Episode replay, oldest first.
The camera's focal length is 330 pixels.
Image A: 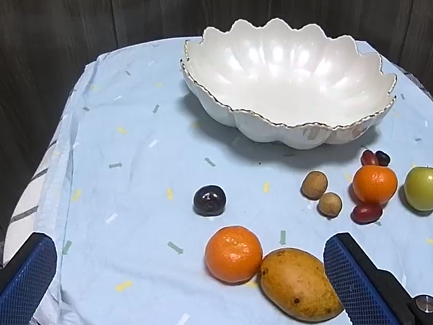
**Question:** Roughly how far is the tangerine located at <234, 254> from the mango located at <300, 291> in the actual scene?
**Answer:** 5.6 centimetres

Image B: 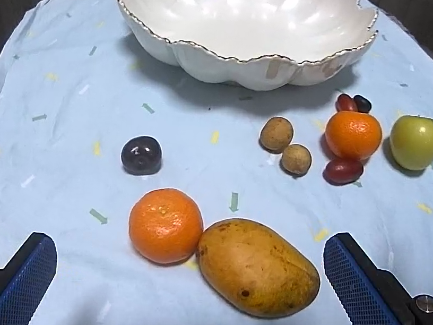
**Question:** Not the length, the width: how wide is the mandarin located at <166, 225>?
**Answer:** 4.3 centimetres

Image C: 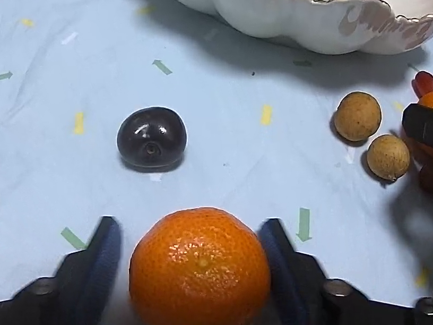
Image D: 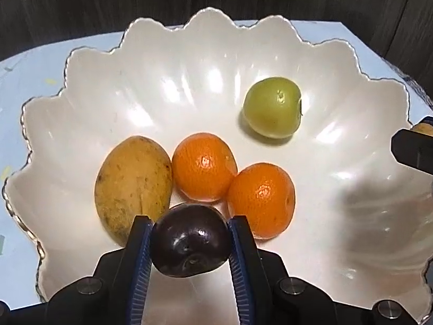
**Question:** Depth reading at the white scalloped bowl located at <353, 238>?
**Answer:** 20.2 centimetres

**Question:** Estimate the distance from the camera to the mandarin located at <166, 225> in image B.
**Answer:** 17.6 centimetres

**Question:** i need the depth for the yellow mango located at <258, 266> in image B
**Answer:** 15.7 centimetres

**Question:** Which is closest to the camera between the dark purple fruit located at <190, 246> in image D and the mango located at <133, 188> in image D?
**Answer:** the dark purple fruit

